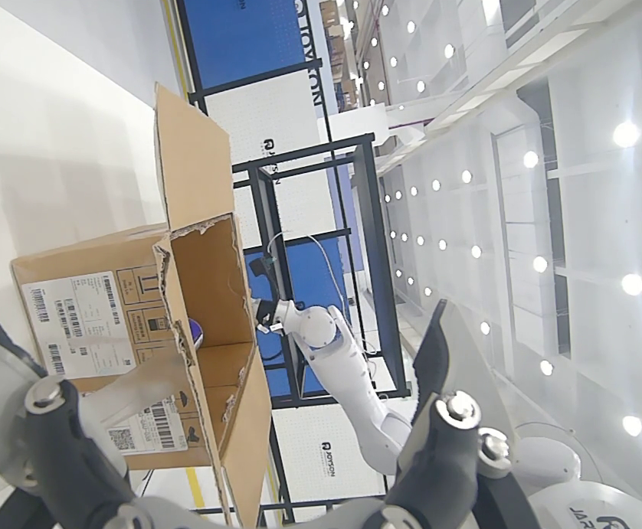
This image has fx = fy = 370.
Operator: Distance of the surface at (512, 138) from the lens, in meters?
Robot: 4.873 meters from the camera.
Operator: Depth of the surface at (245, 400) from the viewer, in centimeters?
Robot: Looks like 46.4 centimeters.
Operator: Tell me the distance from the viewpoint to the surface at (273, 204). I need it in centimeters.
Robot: Close to 133.3 centimeters.
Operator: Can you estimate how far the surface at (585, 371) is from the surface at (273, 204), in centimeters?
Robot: Best guess: 464.2 centimeters.
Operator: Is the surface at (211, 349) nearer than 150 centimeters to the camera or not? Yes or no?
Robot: yes
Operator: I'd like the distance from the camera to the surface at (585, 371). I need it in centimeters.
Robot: The camera is 443.1 centimeters from the surface at (585, 371).
